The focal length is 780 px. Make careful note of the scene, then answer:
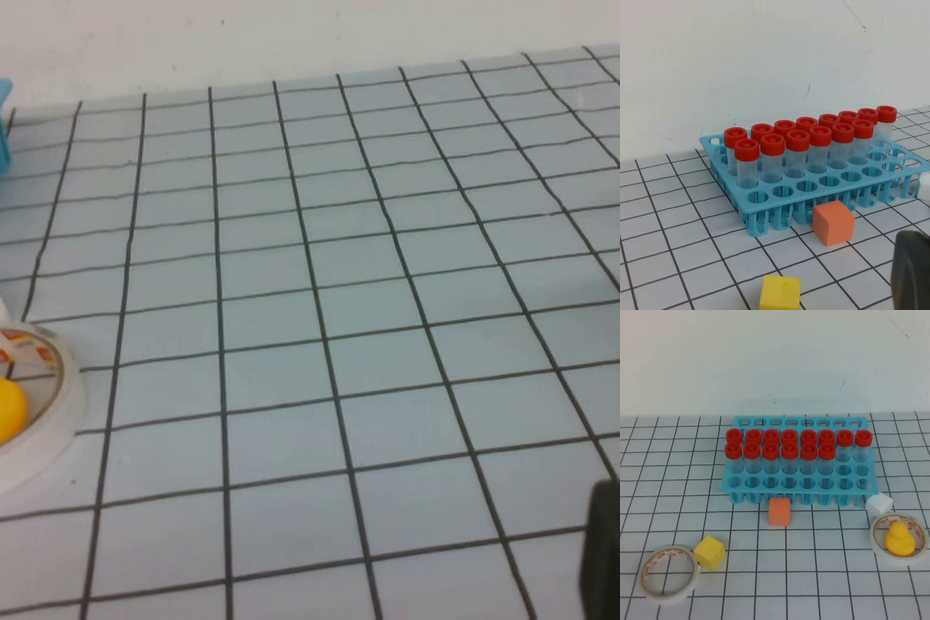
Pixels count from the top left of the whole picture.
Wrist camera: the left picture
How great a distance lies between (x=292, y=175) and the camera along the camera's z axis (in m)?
0.461

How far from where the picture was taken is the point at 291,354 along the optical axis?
1.112 feet

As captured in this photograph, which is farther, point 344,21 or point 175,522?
point 344,21

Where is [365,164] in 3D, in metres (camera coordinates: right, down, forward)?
(0.033, -0.087, 0.466)

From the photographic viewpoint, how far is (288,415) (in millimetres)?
312

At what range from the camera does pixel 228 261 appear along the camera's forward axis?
395mm

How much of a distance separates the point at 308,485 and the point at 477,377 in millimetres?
89

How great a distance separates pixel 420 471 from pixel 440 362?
0.059 metres

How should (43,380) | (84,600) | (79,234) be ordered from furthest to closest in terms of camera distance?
(79,234) → (43,380) → (84,600)

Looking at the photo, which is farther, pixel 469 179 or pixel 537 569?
pixel 469 179

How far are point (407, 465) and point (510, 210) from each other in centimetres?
18.6

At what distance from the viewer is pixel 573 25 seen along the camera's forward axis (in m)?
0.573

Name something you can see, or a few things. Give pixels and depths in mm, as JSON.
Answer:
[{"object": "gridded mat", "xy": [372, 323], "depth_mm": 353}]

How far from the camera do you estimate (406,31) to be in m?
0.556

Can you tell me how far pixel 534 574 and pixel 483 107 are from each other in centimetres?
34.4

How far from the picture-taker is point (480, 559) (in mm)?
259

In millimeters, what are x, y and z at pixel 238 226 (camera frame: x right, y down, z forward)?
(-38, -45, 419)

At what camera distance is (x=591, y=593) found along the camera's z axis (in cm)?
10.9
